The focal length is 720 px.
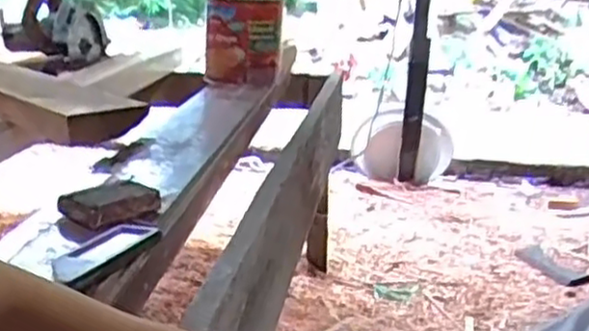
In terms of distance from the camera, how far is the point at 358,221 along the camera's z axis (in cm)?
217.7

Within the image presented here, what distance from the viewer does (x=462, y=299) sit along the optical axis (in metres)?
1.715

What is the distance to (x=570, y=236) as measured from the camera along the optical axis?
2.074 m

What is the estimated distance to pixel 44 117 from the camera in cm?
93.9

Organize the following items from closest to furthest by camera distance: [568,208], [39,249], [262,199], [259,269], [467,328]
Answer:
[39,249]
[259,269]
[262,199]
[467,328]
[568,208]

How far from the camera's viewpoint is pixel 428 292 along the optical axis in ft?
5.757

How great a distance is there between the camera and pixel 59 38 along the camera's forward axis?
1.624 metres

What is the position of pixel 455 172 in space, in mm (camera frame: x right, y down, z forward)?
(568, 26, 2544)

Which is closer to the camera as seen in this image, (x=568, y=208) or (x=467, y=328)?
(x=467, y=328)

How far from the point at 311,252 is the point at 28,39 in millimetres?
838

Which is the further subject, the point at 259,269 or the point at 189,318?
the point at 259,269

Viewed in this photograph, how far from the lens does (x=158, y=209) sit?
647 mm

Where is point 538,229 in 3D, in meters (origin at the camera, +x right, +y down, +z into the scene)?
(0.708, 0.187, 2.095)

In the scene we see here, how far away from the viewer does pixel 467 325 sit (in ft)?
5.254

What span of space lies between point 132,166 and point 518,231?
1528 millimetres

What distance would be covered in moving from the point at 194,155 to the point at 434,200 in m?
1.562

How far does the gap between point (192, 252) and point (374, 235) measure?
0.645m

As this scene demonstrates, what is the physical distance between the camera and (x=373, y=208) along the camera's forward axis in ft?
7.455

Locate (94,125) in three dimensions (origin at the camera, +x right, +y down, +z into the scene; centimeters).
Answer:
(-25.3, -5.1, 90.2)

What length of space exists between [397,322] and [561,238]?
712 mm

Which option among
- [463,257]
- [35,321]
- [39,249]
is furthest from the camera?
[463,257]

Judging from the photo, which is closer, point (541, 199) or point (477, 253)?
point (477, 253)

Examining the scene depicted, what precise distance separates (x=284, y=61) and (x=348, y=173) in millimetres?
998
